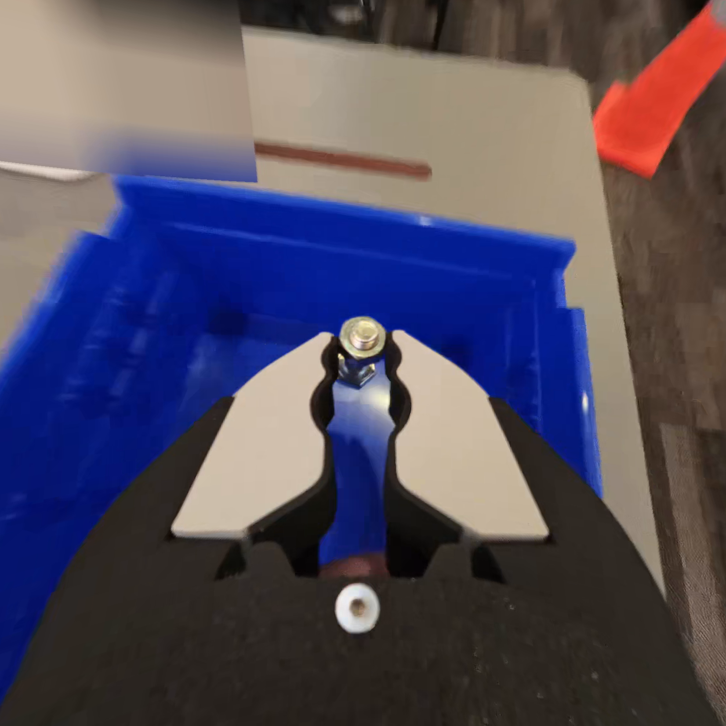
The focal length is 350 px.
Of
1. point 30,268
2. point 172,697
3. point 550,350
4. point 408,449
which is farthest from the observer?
point 30,268

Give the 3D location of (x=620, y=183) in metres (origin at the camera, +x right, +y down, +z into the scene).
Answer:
(0.970, -0.679, 1.333)

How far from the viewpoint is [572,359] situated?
140 mm

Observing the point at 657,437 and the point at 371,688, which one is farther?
the point at 657,437

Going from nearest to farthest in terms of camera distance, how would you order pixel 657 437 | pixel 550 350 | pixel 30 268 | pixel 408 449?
pixel 408 449, pixel 550 350, pixel 30 268, pixel 657 437

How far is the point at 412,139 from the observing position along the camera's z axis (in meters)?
0.324

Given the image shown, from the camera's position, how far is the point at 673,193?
1.324 m

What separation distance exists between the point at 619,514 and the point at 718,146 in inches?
79.13

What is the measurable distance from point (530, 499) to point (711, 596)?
4.096 ft

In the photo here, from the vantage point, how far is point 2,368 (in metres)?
0.125

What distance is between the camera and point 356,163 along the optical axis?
0.310m

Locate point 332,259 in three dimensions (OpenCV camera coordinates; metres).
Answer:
(-0.016, -0.056, 0.189)

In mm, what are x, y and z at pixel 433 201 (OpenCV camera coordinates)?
(59, -137, 299)

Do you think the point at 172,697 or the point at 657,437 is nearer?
the point at 172,697

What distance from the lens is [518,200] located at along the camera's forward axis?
0.996ft

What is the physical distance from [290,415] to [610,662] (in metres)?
0.070

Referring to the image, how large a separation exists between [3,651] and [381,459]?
17.7 centimetres

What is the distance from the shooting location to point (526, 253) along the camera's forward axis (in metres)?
0.162

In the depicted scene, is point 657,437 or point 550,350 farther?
point 657,437

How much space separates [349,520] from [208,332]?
0.505 ft

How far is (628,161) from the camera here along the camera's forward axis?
4.369ft

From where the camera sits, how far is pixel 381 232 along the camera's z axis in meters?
0.167

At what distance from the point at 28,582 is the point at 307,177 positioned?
306 mm
